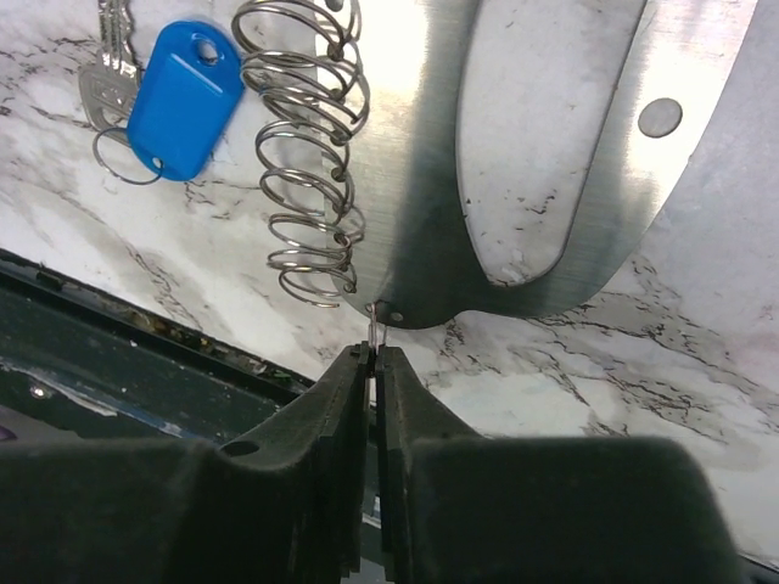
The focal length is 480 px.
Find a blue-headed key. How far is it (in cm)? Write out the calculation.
Pixel: (190, 91)
Edges: (141, 84), (229, 116)
Size in pixels = sqrt((229 - 141)**2 + (116 - 84)**2) = 94 px
True size ~ 2.4 cm
Distance from the camera = focal length * true size / size in pixels = 480 * 2.4 / 94 = 12.3 cm
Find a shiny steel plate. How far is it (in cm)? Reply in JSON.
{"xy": [418, 267], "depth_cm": 14.1}
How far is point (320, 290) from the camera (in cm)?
15.9
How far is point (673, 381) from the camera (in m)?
0.142
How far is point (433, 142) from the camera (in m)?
0.115
